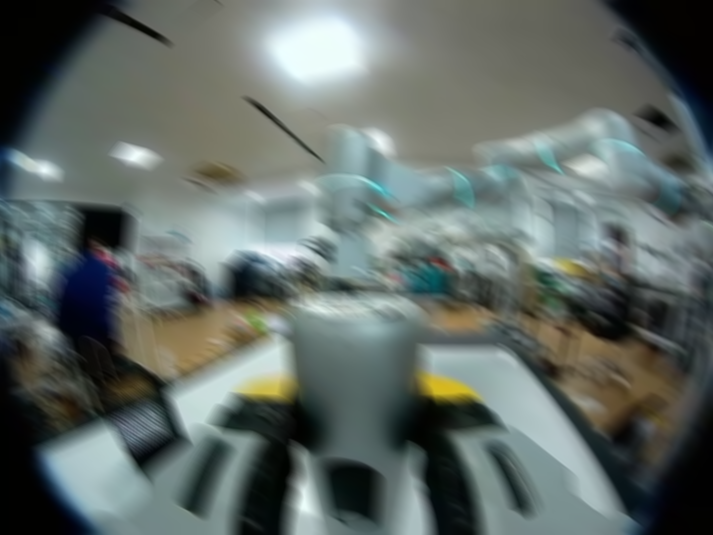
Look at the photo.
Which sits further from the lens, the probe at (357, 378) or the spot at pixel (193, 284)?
The spot at pixel (193, 284).
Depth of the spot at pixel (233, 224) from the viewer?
5.02m.
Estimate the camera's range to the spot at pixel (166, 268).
3.38m.
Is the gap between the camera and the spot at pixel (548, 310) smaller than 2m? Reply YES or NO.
NO.
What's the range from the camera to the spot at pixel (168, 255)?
3.49m.
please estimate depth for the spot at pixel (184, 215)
3.77m.
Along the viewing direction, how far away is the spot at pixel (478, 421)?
0.06m.
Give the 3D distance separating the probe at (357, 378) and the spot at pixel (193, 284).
5.18m.
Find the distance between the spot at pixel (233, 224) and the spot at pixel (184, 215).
1.38m.
